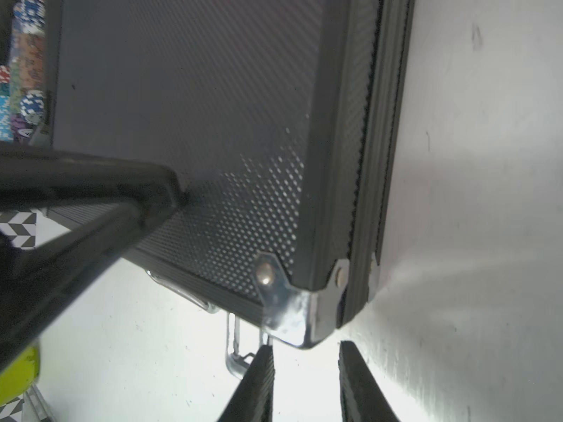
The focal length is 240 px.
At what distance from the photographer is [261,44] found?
7.7 cm

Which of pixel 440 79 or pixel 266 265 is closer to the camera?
pixel 266 265

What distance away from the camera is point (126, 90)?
5.12 inches

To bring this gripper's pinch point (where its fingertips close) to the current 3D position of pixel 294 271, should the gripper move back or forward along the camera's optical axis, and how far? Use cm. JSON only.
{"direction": "back", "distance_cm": 2.3}

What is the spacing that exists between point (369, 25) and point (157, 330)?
25.1 centimetres

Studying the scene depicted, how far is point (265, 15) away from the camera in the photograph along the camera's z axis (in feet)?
0.250

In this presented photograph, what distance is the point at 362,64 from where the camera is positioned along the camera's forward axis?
0.227 feet

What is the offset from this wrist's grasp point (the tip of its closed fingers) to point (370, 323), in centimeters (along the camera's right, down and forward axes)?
(3.8, -0.4, 1.8)

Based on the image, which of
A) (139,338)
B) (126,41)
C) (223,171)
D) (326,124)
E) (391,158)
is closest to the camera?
(326,124)

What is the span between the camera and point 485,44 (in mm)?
93

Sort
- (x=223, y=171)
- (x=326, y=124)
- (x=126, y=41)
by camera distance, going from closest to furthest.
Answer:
(x=326, y=124) → (x=223, y=171) → (x=126, y=41)

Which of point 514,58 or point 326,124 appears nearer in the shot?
point 326,124

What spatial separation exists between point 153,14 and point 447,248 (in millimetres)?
166

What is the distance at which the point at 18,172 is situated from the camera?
0.195 feet

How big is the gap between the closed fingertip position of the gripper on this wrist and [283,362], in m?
0.052

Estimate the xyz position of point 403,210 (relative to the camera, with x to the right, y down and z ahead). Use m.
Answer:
(0.055, 0.000, 0.107)

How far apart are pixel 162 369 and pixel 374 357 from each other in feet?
0.621

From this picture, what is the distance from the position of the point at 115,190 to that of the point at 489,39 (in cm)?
14.5

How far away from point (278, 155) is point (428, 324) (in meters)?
0.090

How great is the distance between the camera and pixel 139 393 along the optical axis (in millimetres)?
225

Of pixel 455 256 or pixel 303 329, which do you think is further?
pixel 455 256

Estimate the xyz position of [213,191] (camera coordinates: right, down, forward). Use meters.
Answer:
(-0.025, -0.007, 0.088)

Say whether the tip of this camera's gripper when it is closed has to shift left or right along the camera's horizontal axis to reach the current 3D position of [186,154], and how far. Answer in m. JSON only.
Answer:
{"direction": "left", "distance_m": 0.044}

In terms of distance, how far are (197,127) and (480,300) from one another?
12.5 cm

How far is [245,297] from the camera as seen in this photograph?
8.1 cm

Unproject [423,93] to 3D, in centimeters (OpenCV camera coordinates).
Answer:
(6.2, -4.8, 10.4)

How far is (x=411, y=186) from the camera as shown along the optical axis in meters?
0.105
